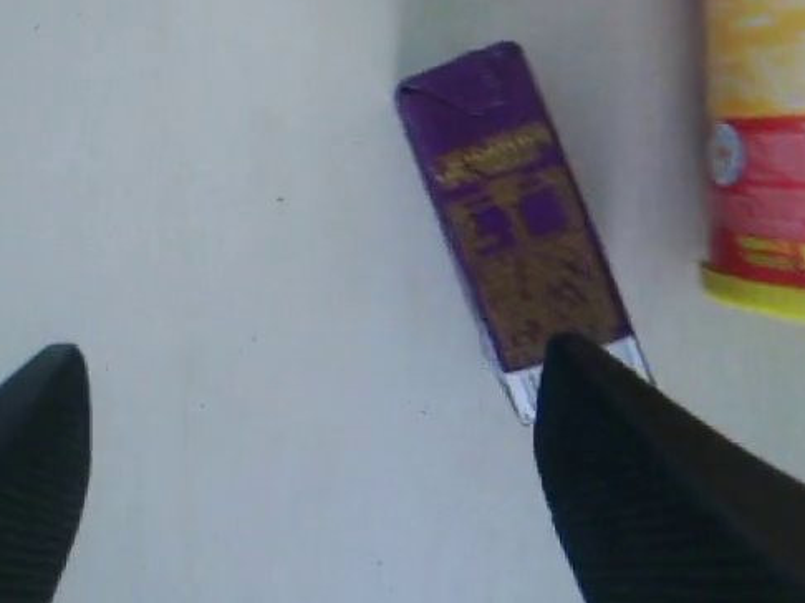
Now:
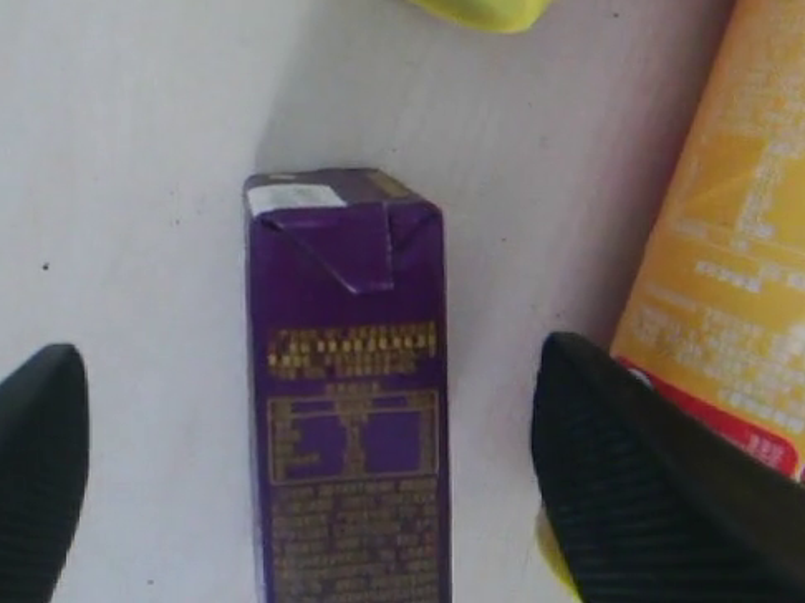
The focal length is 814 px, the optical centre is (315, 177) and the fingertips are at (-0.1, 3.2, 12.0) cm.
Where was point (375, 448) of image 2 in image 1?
[531, 219]
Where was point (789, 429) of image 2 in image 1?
out of view
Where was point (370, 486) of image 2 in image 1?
[537, 248]
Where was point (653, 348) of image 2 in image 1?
[725, 100]
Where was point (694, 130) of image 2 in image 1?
out of view
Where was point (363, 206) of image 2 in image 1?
[465, 58]
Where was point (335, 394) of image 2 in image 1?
[490, 189]
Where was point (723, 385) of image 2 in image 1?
[774, 99]
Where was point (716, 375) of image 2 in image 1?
[768, 94]
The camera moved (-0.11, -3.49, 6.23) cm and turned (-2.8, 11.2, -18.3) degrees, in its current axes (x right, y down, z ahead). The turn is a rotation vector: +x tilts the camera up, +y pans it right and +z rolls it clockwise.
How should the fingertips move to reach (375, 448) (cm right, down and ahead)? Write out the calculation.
Same point in image 1: (531, 219)
Lens distortion: small
With the camera's turn undone = (531, 219) rotated by (2.8, -11.2, 18.3) degrees = (352, 218)
Shift in y = 218 - 448 = -230 px
Pixels from centre = 218 - 177 = 41 px
Depth = (focal length * move down - pixels from centre * move ahead) / shift = (814 * (-3.49) - 41 * 6.23) / (-230) = (-2840.86 - 255.43) / (-230) = -3096.29 / (-230) = 13.5 cm
Right of the camera = (x - centre x) * depth / focal length = (375 - 315) * 13.5 / 814 = 1.0 cm
Down from the camera = (y - centre y) * depth / focal length = (448 - 177) * 13.5 / 814 = 4.5 cm
From the fingertips = (right, down, depth) - fingertips = (1.0, 4.5, 13.5) - (-0.1, 3.2, 12.0) = (1.1, 1.3, 1.5) cm
Between the fingers? maybe
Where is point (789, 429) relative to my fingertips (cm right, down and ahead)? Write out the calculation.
Same point in image 1: out of view, so can't triangulate
Estimated depth ≈ 13.1 cm
Right of the camera = (x - centre x) * depth / focal length = (789 - 315) * 13.1 / 814 = 7.6 cm
Down from the camera = (y - centre y) * depth / focal length = (429 - 177) * 13.1 / 814 = 4.1 cm
From the fingertips = (right, down, depth) - fingertips = (7.6, 4.1, 13.1) - (-0.1, 3.2, 12.0) = (7.7, 0.9, 1.1) cm
Between the fingers? no
